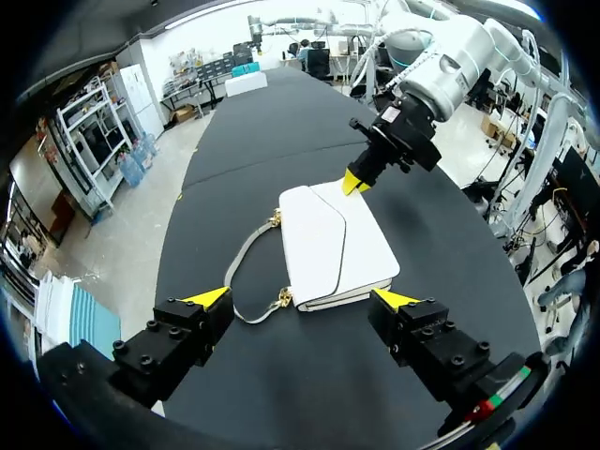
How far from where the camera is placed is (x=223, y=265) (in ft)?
1.07

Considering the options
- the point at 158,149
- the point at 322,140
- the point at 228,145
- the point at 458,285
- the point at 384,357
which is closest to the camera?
the point at 384,357

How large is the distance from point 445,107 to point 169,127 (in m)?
5.86

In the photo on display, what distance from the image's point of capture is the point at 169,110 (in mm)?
3934

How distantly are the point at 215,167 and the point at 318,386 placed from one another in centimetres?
58.0

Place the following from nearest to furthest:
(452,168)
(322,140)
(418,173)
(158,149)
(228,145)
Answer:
(418,173) < (322,140) < (228,145) < (452,168) < (158,149)

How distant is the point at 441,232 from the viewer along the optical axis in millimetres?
307

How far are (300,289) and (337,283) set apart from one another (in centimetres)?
4.6

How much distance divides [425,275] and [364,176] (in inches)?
7.39

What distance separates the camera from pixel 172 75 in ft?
11.20

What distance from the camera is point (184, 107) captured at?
4.03 metres

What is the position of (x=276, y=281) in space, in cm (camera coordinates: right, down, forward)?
(-3.7, 9.1, 29.9)

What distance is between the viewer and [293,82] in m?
1.19

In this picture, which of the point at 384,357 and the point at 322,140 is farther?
the point at 322,140

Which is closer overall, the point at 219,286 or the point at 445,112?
the point at 445,112

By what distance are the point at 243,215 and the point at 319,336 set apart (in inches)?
10.69

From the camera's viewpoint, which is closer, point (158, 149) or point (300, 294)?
point (300, 294)

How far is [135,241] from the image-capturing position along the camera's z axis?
5.096 ft

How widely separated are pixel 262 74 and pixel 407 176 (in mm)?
1389

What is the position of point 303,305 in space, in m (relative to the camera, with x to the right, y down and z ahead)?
(0.004, 0.105, 0.239)

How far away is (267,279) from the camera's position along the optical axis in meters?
0.30

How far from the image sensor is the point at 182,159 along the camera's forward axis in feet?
8.17

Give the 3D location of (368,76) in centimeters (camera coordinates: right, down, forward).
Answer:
(67.5, -143.5, 146.6)
